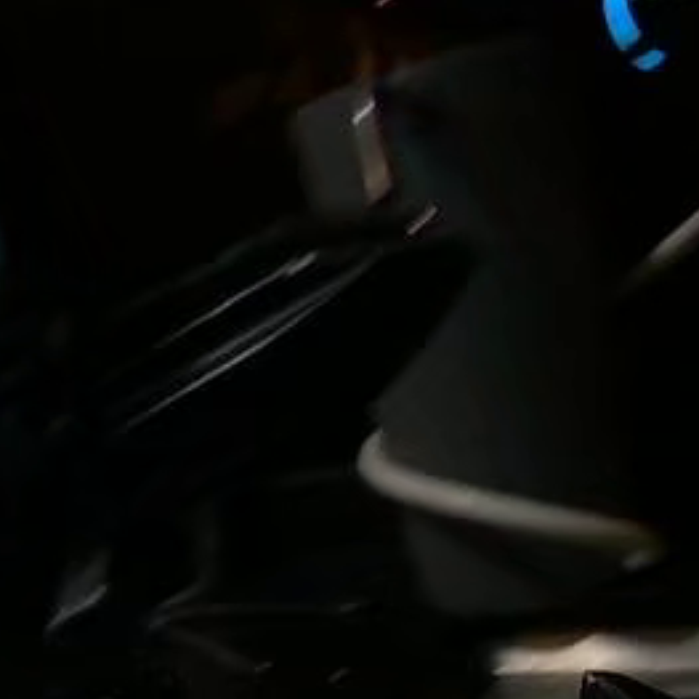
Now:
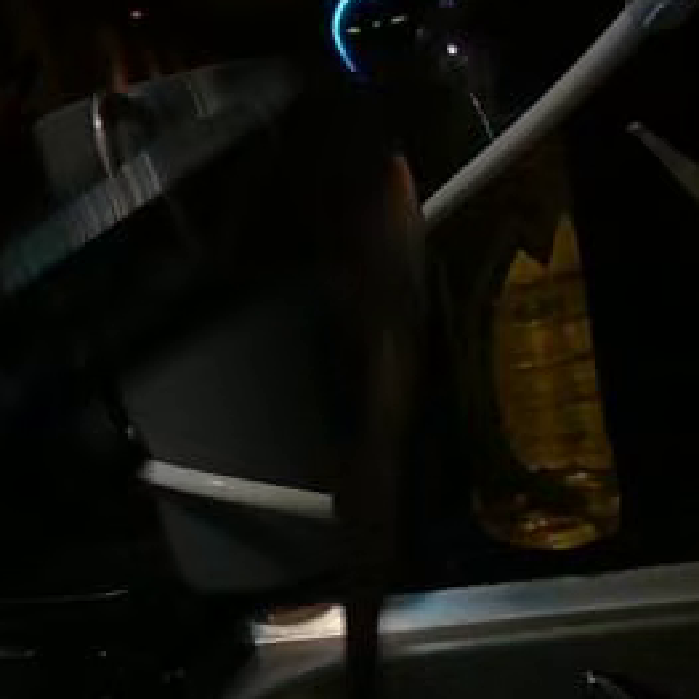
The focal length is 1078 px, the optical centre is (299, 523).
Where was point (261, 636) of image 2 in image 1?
[504, 665]
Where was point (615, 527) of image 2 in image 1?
out of view
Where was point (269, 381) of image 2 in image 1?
[530, 389]
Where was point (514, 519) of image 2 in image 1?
out of view
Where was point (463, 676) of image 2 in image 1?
out of view
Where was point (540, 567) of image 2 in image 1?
out of view
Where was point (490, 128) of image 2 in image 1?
out of view
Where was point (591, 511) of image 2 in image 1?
out of view
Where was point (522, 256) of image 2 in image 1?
out of view
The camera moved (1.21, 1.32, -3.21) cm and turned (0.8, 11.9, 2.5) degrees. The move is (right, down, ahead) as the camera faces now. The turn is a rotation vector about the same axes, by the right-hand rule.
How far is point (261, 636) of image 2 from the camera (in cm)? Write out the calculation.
In image 1: (504, 665)
Lens distortion: small
Corrected for the turn = (504, 665) rotated by (-0.8, -11.9, -2.5) degrees = (284, 674)
Parallax in y = 674 - 636 = 38 px
Pixels from centre = 674 - 523 = 151 px
Depth = (focal length · move down - pixels from centre · move ahead) / parallax = (1078 · 1.32 - 151 · (-3.21)) / 38 = (1422.96 - (-484.71)) / 38 = 1907.67 / 38 = 50.2 cm
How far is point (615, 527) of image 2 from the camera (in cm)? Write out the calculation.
In image 1: out of view, so can't triangulate
Depth ≈ 47.7 cm
